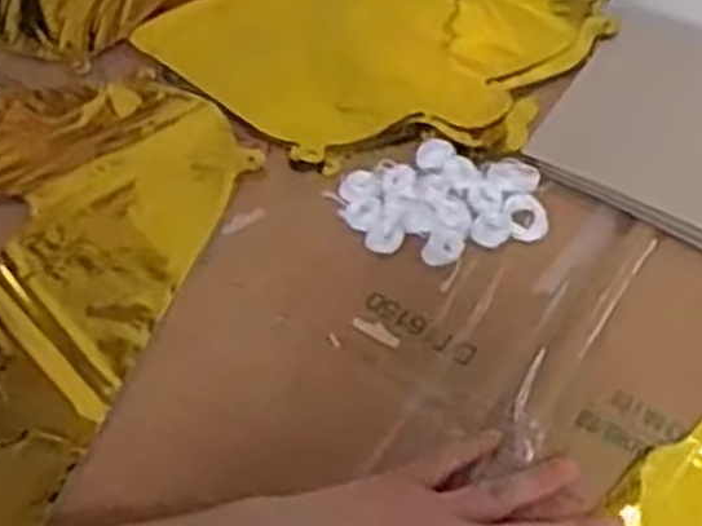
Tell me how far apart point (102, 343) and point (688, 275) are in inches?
12.34

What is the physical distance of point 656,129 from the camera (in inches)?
27.88

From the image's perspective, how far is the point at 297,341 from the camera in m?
0.527

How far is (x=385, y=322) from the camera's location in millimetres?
542

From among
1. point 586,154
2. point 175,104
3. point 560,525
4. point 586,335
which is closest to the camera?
point 560,525

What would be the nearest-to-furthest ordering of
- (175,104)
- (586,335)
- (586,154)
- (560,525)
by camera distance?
(560,525) → (586,335) → (175,104) → (586,154)

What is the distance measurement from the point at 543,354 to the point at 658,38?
0.267 metres

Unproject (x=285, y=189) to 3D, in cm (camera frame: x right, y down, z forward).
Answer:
(-3.9, -4.3, 59.4)

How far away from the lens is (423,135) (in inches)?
24.34

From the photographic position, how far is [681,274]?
22.48 inches

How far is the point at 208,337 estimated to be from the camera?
0.528 metres

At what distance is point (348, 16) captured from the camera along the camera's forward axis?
701 millimetres

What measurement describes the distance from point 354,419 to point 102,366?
0.128m

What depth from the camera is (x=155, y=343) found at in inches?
20.58

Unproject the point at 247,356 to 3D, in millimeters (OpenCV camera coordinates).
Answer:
(-53, 47, 521)

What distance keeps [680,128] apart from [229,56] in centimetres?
30.5

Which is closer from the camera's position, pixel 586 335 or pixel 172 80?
pixel 586 335

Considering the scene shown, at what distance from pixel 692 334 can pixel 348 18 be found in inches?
12.13

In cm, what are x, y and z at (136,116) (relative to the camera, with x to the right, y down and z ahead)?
(-13.2, -9.0, 62.6)

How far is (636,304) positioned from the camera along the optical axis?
55.8cm

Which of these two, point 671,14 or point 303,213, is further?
point 671,14

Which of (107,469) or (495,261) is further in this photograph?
(495,261)

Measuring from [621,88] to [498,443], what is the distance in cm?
31.3
